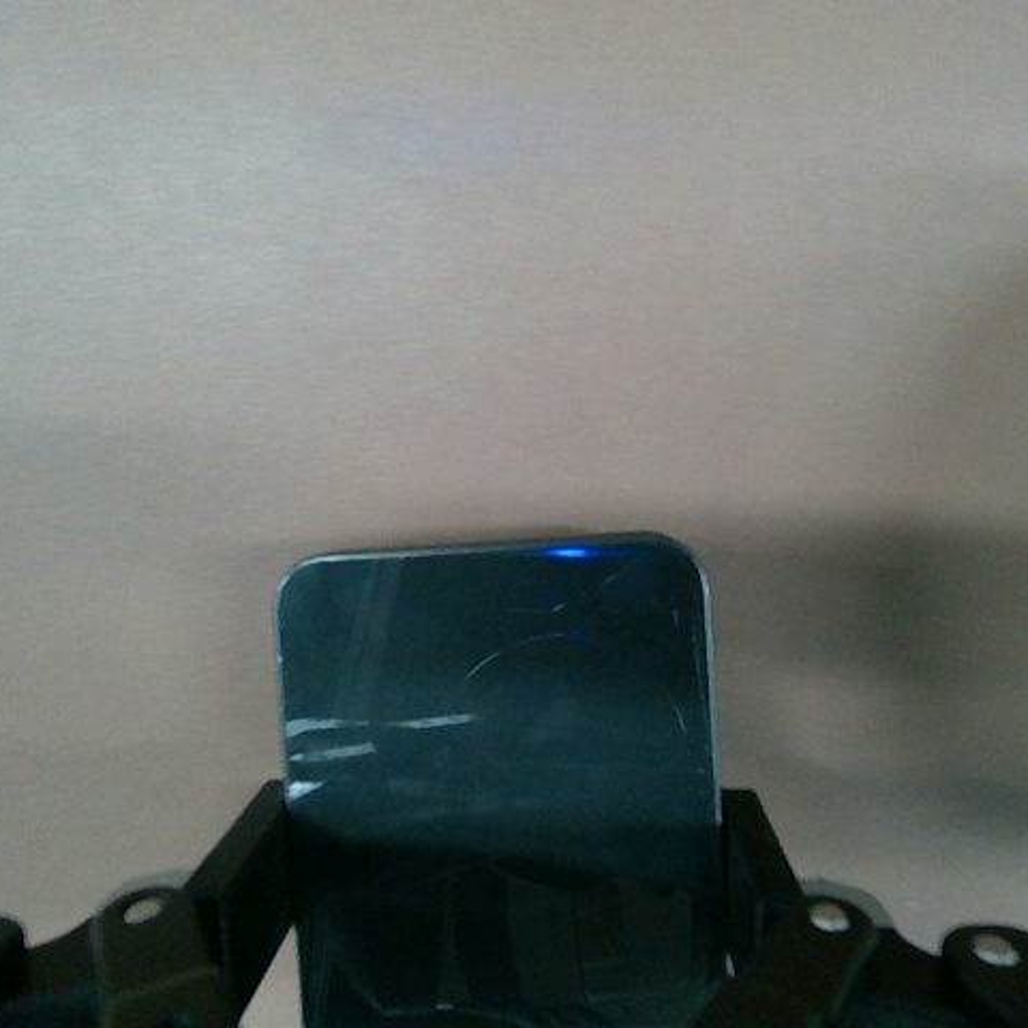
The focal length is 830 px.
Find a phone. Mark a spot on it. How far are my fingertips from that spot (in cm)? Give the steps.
Where the fingertips would meet: pixel (518, 819), depth ≈ 16.4 cm
Phone: pixel (497, 707), depth ≈ 13.9 cm
Forward = object depth − fingertip depth = 13.9 − 16.4 = -2.5 cm
Right of the fingertips ≈ -0.2 cm
Down from the fingertips ≈ -2.8 cm
Straight-line distance = √(forward² + right² + down²) = √((-2.5)² + (-0.2)² + (-2.8)²) = 3.8 cm
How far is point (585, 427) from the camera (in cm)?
16.5
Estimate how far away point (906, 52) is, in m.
0.158
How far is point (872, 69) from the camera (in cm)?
15.8
